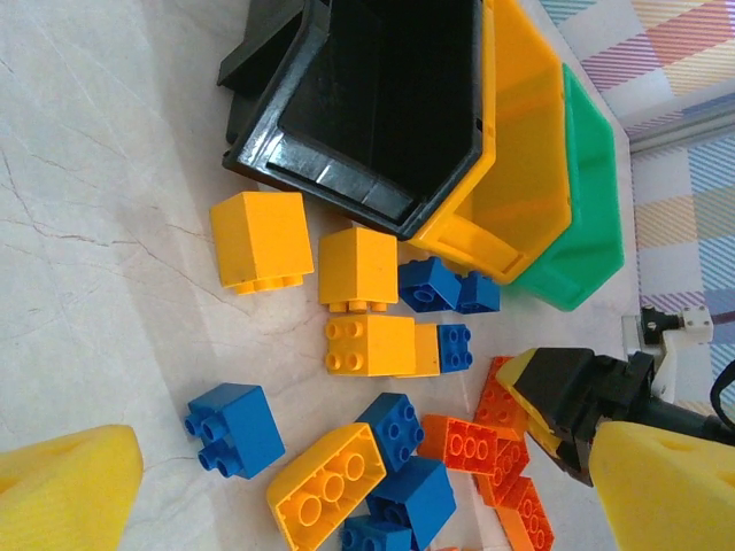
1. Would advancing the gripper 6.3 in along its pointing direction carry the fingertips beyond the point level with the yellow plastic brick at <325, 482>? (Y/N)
Y
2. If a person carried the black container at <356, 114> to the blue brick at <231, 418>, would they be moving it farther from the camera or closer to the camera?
Closer
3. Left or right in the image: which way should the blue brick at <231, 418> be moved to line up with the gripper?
Right
